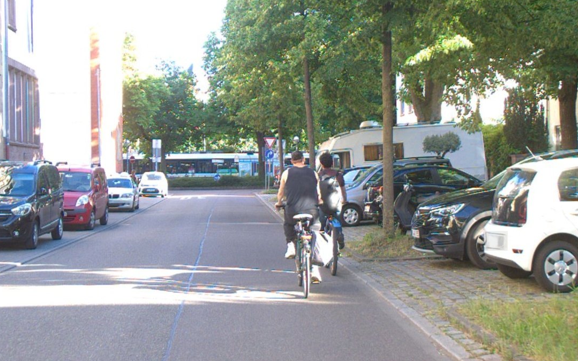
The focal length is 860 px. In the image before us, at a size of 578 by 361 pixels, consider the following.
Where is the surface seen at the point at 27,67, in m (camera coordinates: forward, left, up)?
(32.61, 10.01, 4.12)

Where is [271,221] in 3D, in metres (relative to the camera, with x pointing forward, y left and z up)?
(28.33, 0.57, -1.29)

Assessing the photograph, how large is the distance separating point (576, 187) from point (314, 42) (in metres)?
16.9

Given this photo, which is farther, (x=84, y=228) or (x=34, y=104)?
(x=34, y=104)

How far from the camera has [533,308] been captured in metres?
8.70

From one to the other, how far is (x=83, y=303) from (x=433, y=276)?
4.72 m

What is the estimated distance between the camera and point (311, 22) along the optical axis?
26.5 m

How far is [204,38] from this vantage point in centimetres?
7583

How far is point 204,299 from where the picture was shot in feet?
33.4

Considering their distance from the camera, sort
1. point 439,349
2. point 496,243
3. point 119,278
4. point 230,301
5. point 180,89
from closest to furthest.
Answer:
point 439,349, point 230,301, point 496,243, point 119,278, point 180,89

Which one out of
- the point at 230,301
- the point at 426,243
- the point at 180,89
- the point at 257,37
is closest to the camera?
the point at 230,301

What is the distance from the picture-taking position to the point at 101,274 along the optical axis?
12.9 metres

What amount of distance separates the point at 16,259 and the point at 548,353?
1143 centimetres

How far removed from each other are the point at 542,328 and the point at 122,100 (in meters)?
56.0

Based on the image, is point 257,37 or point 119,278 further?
point 257,37

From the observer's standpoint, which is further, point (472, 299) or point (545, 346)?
point (472, 299)

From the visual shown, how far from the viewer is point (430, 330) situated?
8364mm

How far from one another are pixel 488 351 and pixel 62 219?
50.5 feet

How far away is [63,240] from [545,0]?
11.8 metres

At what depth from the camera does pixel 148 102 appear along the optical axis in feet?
210

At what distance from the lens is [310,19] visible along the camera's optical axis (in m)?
27.0

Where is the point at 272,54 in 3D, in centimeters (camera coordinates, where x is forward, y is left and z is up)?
(2933, 57, 407)

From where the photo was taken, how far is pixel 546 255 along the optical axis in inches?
400
